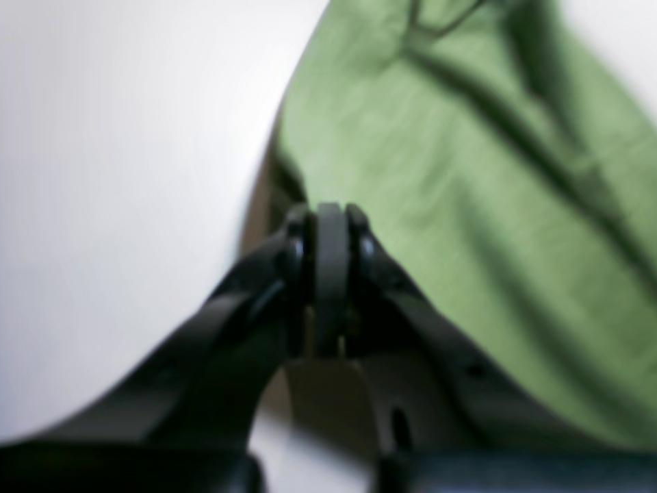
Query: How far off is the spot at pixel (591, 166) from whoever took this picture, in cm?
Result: 26.3cm
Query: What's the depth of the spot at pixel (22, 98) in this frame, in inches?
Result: 7.2in
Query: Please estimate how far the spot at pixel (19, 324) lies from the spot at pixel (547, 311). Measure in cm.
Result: 28.4cm
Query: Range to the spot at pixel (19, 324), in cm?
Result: 16.5cm
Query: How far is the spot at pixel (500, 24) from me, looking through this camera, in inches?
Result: 10.6in
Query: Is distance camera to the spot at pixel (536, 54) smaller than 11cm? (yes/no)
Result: no
